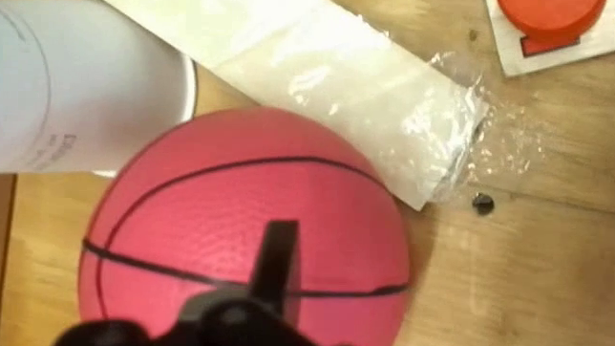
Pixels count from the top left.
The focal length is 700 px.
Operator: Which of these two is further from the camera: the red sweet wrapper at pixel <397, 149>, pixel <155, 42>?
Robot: no red sweet wrapper in this image
